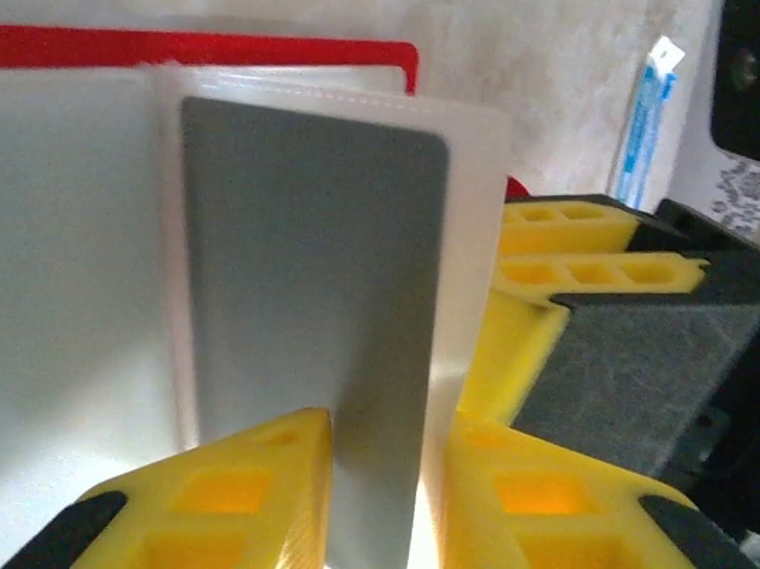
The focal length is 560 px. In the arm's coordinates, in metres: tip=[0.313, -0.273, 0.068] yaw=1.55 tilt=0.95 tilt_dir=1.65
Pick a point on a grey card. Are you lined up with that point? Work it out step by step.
Grey card: at (317, 316)
Spot straight below the gripper: (194, 340)
Offset right in the image ≈ -0.006 m, after correcting for the viewing angle (in raw pixels, the point is right of the landing spot)
Offset up in the image ≈ 0.024 m
Image right, in the arm's axes = (cos(yaw), sin(yaw)) = (cos(1.55), sin(1.55)) = (0.021, 1.000)
Image up, in the arm's axes = (-sin(yaw), cos(yaw)) = (-1.000, 0.021)
Move = offset right × image right + offset up × image up = -0.006 × (0.021, 1.000) + 0.024 × (-1.000, 0.021) = (-0.024, -0.005) m
New position = tip + move = (0.313, -0.273) + (-0.024, -0.005) = (0.289, -0.278) m
Distance to move = √((-0.024)² + (-0.005)²) = 0.025 m
Lined up (within 0.02 m)? 0.025 ≥ 0.02, so no
